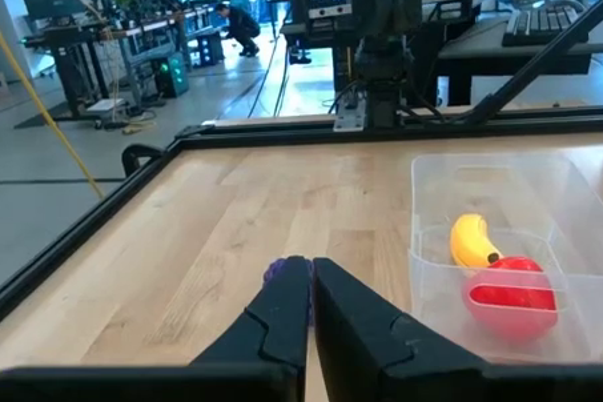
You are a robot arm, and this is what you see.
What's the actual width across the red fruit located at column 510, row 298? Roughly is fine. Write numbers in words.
Two inches
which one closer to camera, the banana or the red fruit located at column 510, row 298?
The red fruit
